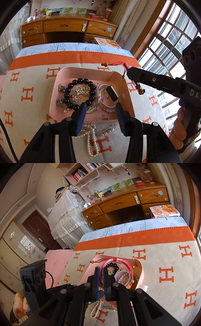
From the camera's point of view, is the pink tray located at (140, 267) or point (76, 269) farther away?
Of the pair point (76, 269) and the pink tray located at (140, 267), the one farther out is point (76, 269).
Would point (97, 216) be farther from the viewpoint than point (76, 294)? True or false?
true
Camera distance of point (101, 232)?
The depth of point (101, 232) is 461 millimeters.
